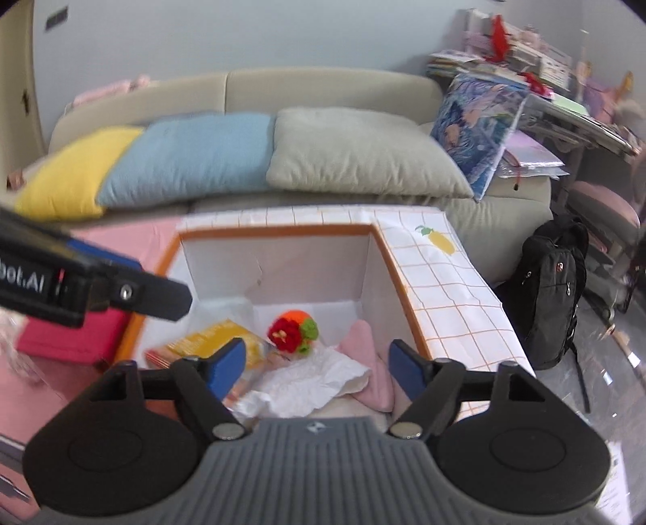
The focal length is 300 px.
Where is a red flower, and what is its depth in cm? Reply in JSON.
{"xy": [283, 332], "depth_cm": 28.4}
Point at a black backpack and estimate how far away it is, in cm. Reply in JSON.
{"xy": [541, 296], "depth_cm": 60.8}
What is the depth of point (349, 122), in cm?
68.5
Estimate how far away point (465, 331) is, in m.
0.344
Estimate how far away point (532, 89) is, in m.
0.754
